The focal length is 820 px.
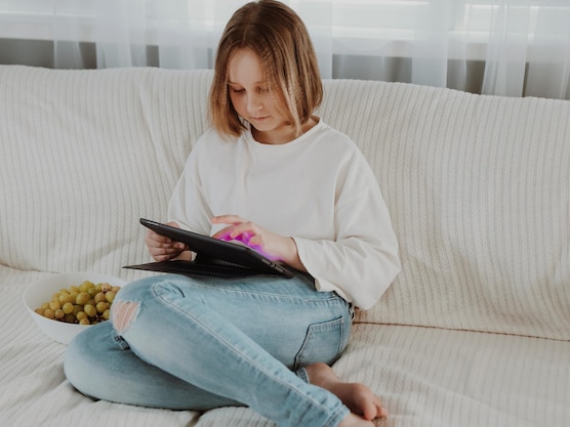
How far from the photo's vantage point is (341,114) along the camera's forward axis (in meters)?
1.70

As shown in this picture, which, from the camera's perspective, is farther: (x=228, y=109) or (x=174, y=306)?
(x=228, y=109)

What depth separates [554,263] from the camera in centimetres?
156

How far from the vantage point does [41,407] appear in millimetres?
1317

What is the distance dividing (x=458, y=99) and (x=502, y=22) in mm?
272

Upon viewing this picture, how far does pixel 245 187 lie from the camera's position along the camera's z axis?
1.59 m

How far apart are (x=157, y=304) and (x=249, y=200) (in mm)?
351

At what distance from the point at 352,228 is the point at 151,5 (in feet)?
2.83

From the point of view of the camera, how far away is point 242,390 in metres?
1.25

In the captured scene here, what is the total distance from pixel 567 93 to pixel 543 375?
0.73 meters

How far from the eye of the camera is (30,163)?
5.93ft

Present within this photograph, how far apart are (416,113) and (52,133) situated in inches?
31.1

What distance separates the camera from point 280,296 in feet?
4.67

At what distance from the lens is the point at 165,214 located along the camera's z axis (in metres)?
1.77

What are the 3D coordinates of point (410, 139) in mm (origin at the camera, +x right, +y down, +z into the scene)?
(251, -148, 1650)

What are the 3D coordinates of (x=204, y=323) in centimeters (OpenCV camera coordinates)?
(-12, 17, 128)

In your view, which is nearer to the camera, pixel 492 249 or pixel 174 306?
pixel 174 306

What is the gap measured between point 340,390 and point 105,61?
1.14 m

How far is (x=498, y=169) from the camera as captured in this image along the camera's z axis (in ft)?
5.22

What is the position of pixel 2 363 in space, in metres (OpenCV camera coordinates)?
(-0.50, 0.27, 1.46)
